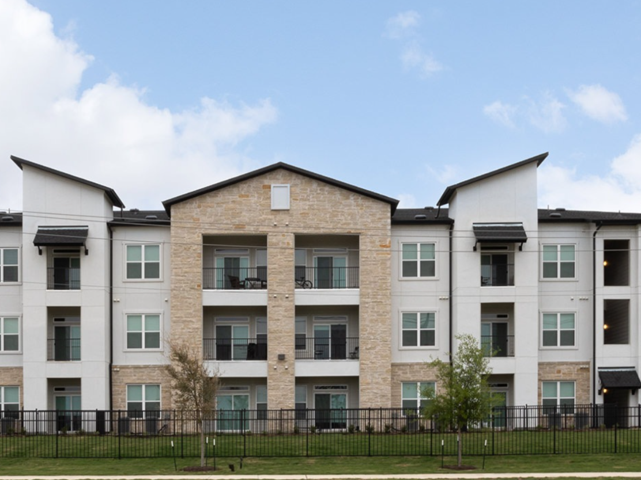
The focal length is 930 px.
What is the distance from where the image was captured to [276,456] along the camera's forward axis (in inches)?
1203

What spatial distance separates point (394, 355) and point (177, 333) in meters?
9.61

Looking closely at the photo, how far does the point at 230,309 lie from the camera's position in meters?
42.2

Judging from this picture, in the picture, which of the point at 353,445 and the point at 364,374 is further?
the point at 364,374

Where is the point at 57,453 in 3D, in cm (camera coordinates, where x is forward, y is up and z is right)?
(3075, -714, -880)

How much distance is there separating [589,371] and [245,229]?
1653 cm

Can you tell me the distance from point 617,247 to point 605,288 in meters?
2.76

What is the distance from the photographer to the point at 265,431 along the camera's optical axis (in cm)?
3821

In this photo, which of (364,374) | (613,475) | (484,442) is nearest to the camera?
(613,475)

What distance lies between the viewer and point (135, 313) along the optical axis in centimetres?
4099

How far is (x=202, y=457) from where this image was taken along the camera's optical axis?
2778cm

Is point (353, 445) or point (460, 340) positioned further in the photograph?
point (460, 340)

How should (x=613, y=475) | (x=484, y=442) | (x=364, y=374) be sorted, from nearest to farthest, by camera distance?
(x=613, y=475) → (x=484, y=442) → (x=364, y=374)

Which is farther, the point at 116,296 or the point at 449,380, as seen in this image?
the point at 116,296

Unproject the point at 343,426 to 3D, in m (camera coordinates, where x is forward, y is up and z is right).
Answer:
(38.73, -7.76, 0.94)

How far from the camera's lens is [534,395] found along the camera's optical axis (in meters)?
40.7

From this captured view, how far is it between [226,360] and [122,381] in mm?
4713

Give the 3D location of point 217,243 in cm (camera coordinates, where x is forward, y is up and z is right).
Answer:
(4157, -17, -462)

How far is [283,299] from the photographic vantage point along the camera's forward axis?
132 ft

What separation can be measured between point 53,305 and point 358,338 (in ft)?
44.4

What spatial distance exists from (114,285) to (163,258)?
248 centimetres

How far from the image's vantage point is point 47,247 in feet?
133

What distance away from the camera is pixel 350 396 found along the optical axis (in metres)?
41.9
